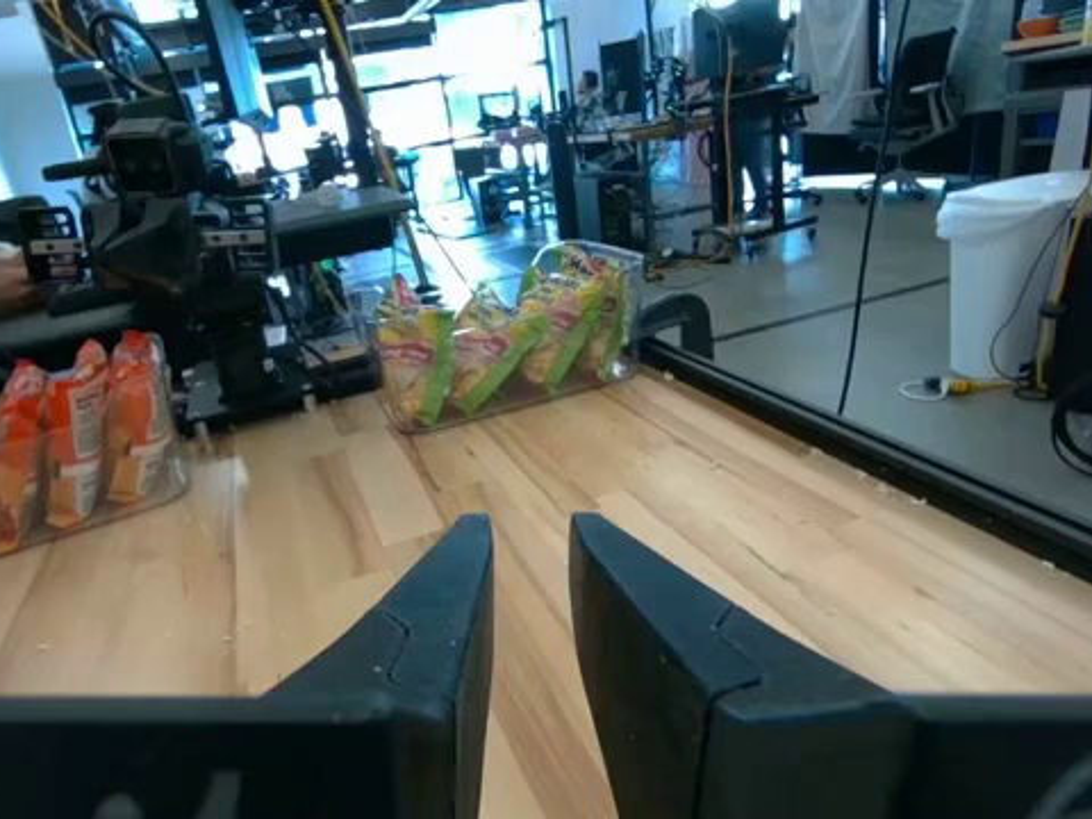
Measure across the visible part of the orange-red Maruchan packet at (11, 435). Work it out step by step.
Real span ≈ 15.1 cm
Opposite edges: (2, 554), (17, 365)
Span in pixels = √((17 - 2)² + (554 - 365)²) = 190 px
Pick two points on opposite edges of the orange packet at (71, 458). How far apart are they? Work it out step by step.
Real span ≈ 14.3 cm
Opposite edges: (66, 527), (79, 352)
Span in pixels = √((79 - 66)² + (527 - 352)²) = 175 px
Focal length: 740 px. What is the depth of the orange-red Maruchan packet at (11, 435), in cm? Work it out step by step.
Distance from the camera = focal length · real span / span in pixels = 740 · 15.1 / 190 = 58.8 cm
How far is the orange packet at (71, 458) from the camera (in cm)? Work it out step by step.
Distance from the camera = focal length · real span / span in pixels = 740 · 14.3 / 175 = 60.5 cm
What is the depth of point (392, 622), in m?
0.07
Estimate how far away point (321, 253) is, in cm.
107.9
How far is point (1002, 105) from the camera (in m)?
3.98
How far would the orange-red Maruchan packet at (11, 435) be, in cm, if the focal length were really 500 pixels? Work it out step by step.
Distance from the camera = focal length · real span / span in pixels = 500 · 15.1 / 190 = 39.7 cm
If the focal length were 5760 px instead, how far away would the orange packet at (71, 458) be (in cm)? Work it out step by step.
Distance from the camera = focal length · real span / span in pixels = 5760 · 14.3 / 175 = 470.7 cm
